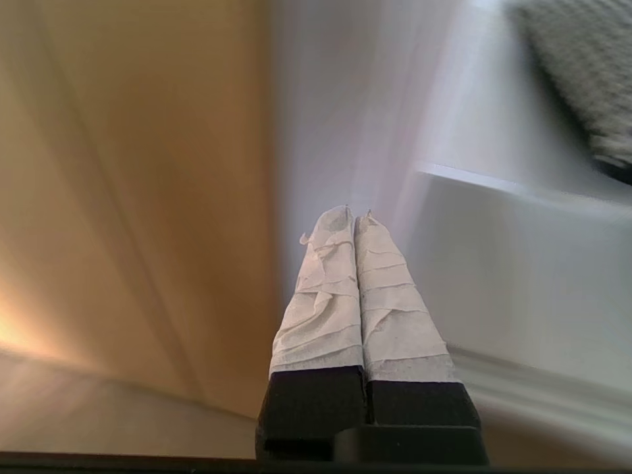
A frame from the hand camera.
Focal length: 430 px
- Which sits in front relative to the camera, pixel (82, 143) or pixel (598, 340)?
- pixel (82, 143)
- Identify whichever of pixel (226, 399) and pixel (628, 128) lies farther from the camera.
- pixel (226, 399)
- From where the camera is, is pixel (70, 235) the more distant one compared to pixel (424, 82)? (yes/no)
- yes
